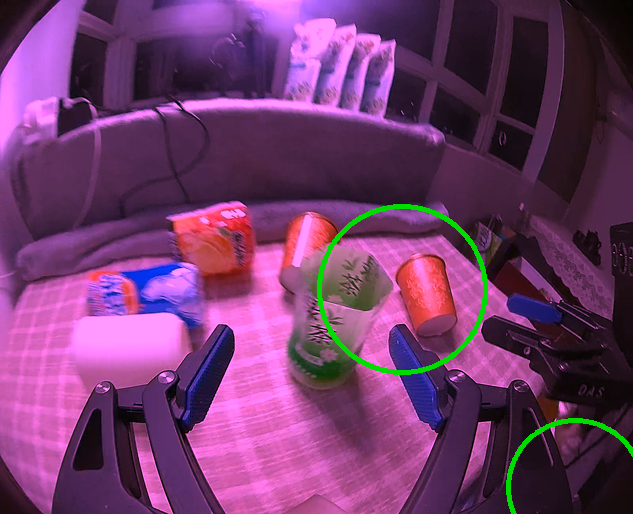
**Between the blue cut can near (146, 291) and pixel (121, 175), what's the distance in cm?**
About 20.3 cm.

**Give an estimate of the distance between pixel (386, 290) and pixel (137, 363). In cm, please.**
About 18.1 cm.

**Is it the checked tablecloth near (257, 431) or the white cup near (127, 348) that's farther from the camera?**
The checked tablecloth.

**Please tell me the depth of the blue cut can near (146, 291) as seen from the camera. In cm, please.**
About 18.3 cm.

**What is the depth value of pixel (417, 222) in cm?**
About 43.8 cm.

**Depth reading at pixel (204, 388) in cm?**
About 7.4 cm.

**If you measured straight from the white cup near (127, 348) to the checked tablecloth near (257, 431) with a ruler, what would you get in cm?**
About 12.2 cm.

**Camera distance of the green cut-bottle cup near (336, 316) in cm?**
About 14.0 cm.

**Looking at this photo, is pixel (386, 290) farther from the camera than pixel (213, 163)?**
No.

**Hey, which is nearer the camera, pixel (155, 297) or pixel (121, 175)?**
Pixel (155, 297).

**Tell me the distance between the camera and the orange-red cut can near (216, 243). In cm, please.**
About 24.7 cm.

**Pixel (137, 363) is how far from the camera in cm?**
About 12.6 cm.

